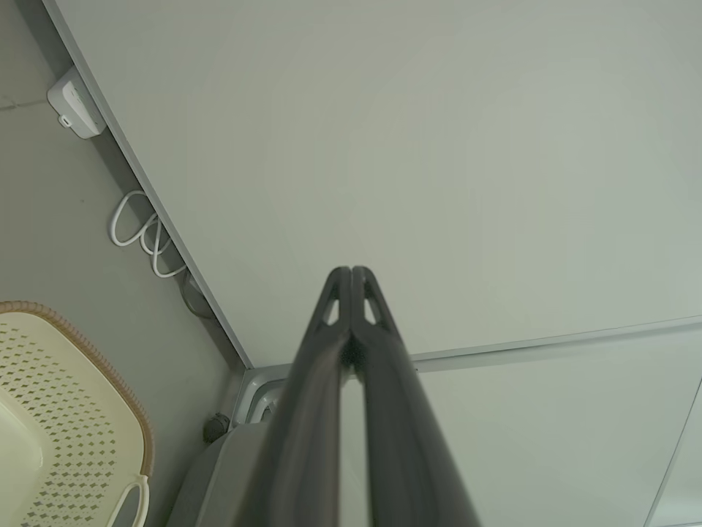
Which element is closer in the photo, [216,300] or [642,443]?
[216,300]

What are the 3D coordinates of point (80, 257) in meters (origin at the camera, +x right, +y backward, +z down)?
(-0.451, -0.595, -0.010)

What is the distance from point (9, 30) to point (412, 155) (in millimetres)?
661

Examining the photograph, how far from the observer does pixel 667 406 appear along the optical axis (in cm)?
95.3

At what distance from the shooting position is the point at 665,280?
2.421ft

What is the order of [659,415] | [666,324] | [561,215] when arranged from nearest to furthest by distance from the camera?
[561,215], [666,324], [659,415]

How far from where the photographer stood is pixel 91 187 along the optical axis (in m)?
0.63

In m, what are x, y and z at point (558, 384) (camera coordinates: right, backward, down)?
(0.549, -0.929, 0.321)

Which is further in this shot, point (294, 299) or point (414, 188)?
point (294, 299)

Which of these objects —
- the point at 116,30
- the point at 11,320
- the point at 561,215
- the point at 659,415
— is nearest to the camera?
the point at 11,320

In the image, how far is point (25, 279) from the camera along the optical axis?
0.50m

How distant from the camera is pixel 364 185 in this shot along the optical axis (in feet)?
2.14

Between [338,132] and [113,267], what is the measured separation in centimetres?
48.0

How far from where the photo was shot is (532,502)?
1.29 meters

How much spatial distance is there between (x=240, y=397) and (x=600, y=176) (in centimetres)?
93.3

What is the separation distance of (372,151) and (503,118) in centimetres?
22.4

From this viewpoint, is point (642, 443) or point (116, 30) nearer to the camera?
point (116, 30)

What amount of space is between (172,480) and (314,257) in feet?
1.74

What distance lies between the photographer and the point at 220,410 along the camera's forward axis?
916 millimetres

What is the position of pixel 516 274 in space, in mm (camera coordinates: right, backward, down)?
(353, -750, 23)

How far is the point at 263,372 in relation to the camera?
963 millimetres

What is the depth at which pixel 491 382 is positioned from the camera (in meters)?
0.94

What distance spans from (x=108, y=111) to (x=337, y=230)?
44.7 cm
